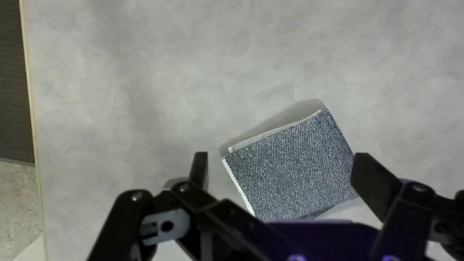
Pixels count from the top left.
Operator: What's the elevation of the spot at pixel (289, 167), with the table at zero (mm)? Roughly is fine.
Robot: 39 mm
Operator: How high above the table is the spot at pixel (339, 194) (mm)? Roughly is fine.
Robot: 47 mm
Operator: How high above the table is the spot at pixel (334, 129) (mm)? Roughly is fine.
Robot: 40 mm
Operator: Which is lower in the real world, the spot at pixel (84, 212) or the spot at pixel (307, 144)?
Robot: the spot at pixel (84, 212)
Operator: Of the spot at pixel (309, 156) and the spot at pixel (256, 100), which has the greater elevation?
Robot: the spot at pixel (309, 156)
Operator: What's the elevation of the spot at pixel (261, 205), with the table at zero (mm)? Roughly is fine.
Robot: 35 mm
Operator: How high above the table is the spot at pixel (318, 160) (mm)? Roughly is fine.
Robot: 47 mm
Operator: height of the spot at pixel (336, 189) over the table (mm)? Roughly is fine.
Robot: 49 mm
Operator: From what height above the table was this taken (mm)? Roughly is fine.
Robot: 490 mm
